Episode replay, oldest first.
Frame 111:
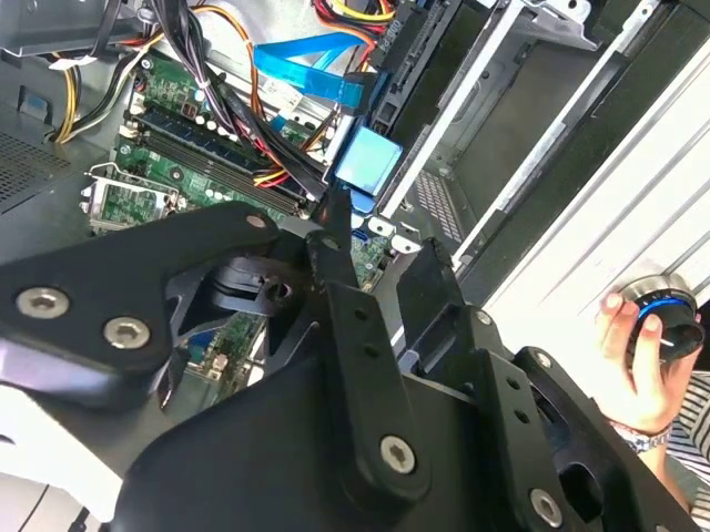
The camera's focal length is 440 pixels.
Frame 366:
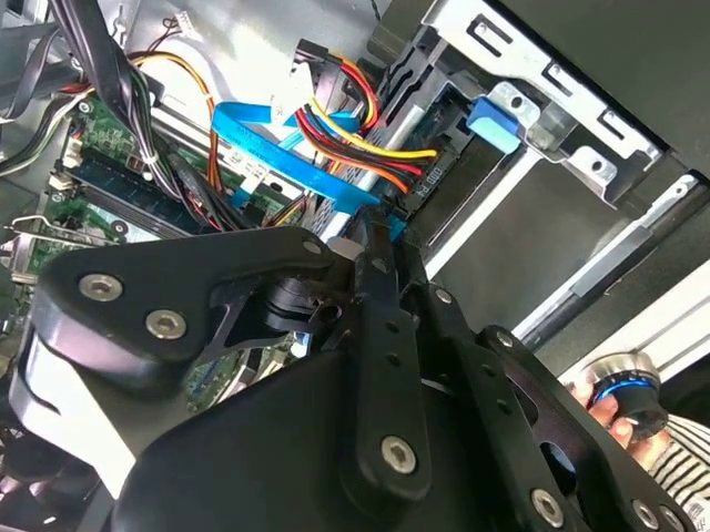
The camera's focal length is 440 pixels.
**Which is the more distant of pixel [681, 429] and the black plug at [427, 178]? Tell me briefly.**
Pixel [681, 429], it's more distant.

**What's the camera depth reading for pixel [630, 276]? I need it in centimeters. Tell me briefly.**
Close to 14.8 centimeters.

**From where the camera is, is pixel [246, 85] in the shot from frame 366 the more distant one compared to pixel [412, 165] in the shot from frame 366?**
Yes

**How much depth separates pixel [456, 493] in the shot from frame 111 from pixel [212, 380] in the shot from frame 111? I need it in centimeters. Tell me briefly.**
Close to 36.1 centimeters.

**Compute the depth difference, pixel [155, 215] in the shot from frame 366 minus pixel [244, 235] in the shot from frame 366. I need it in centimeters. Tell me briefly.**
Pixel [155, 215] in the shot from frame 366 is 18.3 centimeters farther back.

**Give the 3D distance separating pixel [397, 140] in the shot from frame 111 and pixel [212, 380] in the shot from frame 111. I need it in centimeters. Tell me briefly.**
It comes to 32.5 centimeters.

